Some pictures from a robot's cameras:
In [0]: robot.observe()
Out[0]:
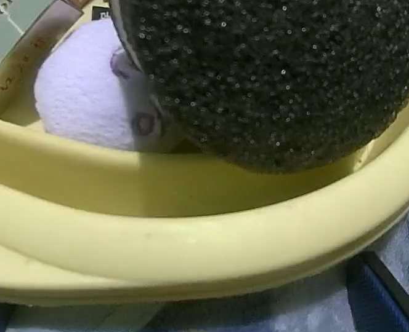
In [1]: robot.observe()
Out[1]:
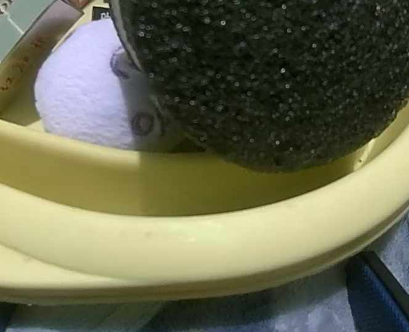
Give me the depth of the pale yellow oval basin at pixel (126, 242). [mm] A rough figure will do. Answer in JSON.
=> {"result_mm": 57}
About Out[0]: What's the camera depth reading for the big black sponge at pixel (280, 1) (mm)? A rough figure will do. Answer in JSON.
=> {"result_mm": 53}
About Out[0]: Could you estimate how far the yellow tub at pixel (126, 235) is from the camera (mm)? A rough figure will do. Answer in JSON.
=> {"result_mm": 58}
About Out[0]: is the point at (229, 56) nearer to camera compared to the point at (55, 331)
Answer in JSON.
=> {"result": true}
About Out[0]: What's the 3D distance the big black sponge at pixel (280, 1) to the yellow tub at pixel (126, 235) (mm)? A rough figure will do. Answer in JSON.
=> {"result_mm": 44}
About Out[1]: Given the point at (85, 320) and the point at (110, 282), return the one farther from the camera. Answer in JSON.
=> {"result": "point at (85, 320)"}
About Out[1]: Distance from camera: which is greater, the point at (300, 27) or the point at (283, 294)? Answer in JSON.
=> {"result": "point at (283, 294)"}
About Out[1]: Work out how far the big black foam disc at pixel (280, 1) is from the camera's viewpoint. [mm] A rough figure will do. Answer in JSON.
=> {"result_mm": 52}
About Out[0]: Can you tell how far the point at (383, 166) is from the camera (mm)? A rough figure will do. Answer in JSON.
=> {"result_mm": 69}
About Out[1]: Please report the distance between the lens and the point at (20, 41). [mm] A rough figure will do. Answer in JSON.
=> {"result_mm": 94}
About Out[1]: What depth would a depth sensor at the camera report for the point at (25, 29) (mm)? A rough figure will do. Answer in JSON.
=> {"result_mm": 93}
